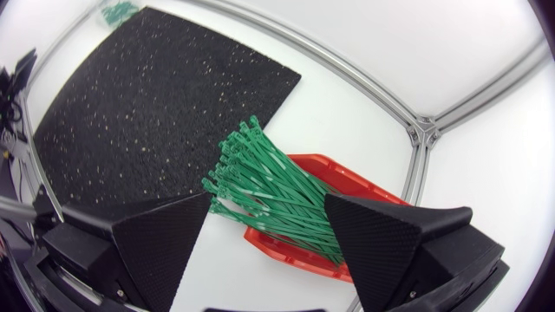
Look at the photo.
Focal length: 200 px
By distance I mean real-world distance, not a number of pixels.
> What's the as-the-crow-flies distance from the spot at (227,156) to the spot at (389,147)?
38.4 cm
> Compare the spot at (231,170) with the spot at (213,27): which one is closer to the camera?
the spot at (231,170)
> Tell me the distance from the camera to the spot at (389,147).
41.8 cm
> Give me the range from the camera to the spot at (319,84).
44.1 cm
